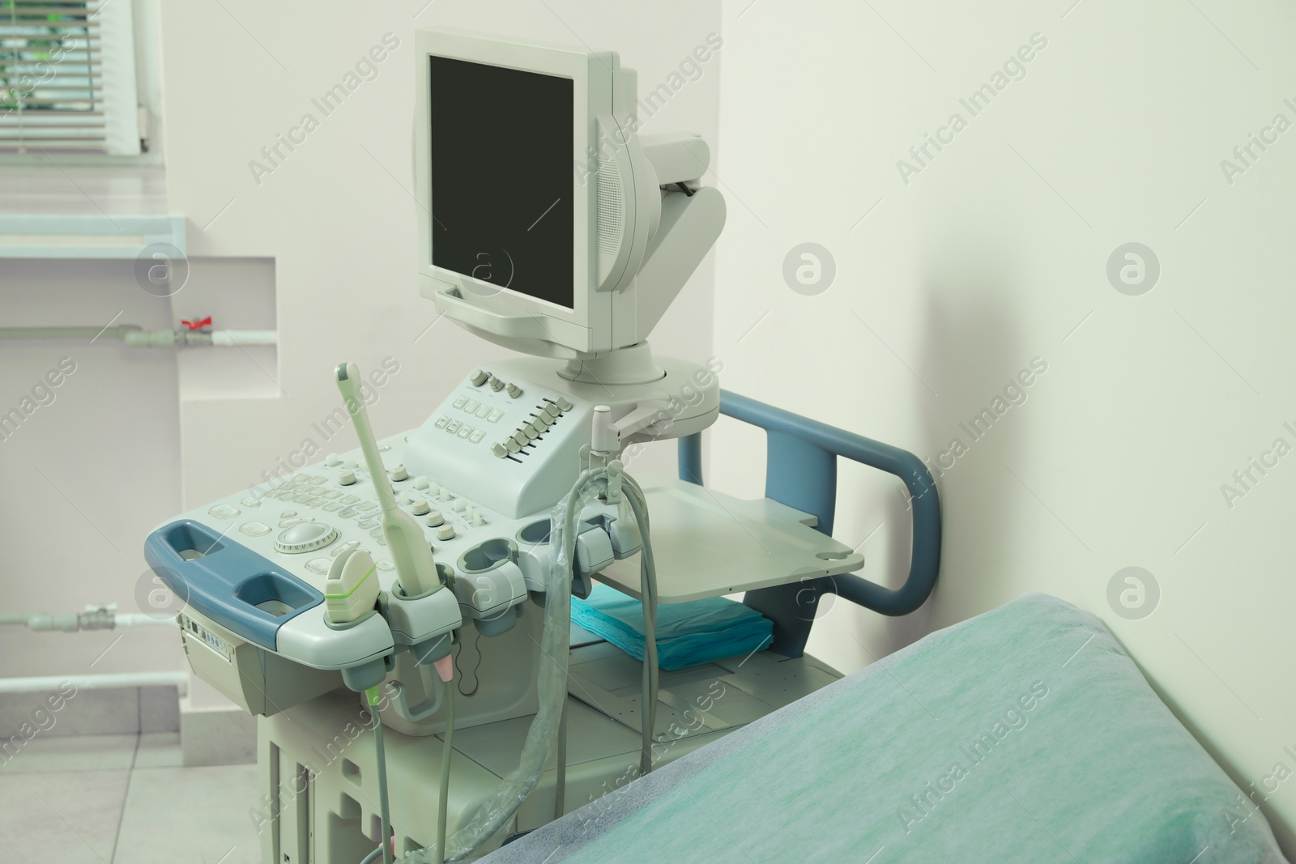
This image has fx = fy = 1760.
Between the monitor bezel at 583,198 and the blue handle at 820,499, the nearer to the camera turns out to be the monitor bezel.
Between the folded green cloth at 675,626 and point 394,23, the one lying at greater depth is point 394,23.
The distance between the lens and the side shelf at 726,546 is 229 centimetres.
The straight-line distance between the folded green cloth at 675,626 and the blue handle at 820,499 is 28 centimetres.
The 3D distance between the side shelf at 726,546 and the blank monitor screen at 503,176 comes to 56 centimetres.
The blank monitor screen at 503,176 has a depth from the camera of 218 centimetres.
